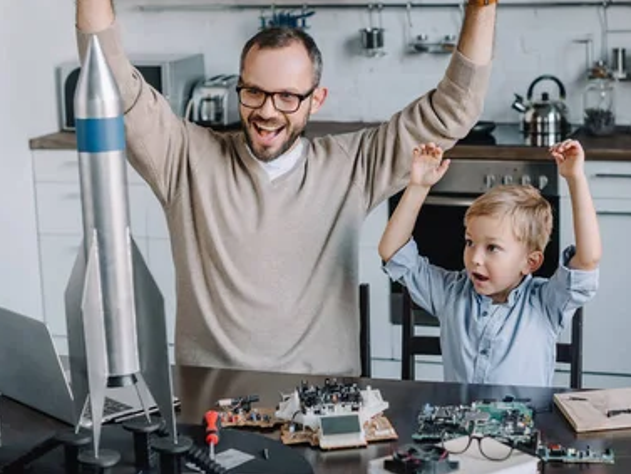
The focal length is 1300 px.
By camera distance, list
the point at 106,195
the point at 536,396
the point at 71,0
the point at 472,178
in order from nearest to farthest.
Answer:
the point at 106,195
the point at 536,396
the point at 472,178
the point at 71,0

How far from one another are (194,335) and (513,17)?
273 cm

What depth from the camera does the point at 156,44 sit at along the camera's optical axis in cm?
549

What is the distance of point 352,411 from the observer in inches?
87.3

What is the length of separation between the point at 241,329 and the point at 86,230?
2.87ft

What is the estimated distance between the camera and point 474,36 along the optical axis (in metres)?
2.63

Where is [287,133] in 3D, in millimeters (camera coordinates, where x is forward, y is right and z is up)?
(2696, -59, 216)

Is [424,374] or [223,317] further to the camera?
[424,374]

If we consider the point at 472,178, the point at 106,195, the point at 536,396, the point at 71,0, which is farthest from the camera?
the point at 71,0

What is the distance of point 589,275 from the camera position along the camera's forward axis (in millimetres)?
2534

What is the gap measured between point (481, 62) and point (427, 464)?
105 centimetres

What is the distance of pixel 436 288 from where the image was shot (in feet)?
9.05

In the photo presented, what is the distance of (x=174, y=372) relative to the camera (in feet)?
8.64

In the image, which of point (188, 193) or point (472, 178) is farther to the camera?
point (472, 178)

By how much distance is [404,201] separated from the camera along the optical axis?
2640mm

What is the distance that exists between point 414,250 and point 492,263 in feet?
0.56

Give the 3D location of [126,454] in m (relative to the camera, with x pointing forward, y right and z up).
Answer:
(2.13, -0.31, -0.36)

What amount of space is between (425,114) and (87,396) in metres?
1.07

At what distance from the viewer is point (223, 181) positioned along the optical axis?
2.77 metres

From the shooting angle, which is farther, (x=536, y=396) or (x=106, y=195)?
(x=536, y=396)

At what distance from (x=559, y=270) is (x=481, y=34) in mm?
502

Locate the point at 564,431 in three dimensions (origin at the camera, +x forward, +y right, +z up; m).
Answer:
(2.20, 0.42, -0.33)

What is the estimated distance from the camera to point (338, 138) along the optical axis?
2871 mm
